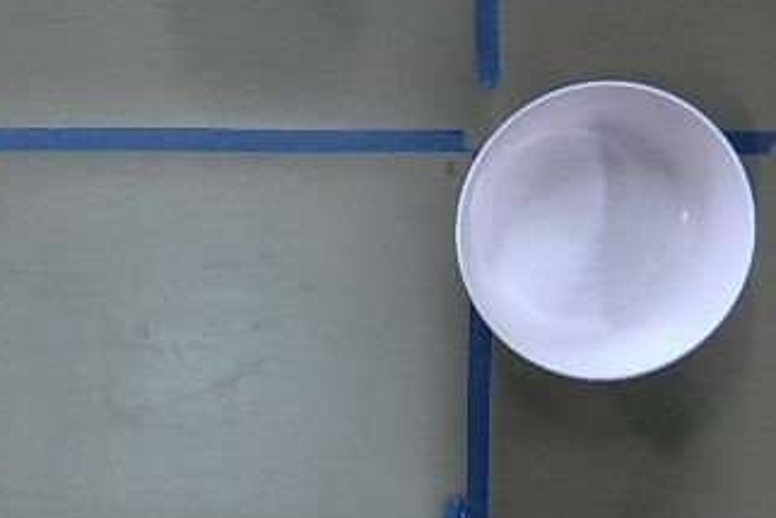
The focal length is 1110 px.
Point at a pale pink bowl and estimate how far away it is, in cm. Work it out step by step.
Pixel: (606, 230)
Opposite edges: (606, 80), (606, 381)
Span in the image = 381 - 80 = 301 px
True span ≈ 12.1 cm
Distance from the camera = focal length * true span / span in the image = 1110 * 12.1 / 301 = 44.6 cm
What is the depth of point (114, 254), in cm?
49.3
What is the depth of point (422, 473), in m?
0.509
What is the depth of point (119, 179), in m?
0.488
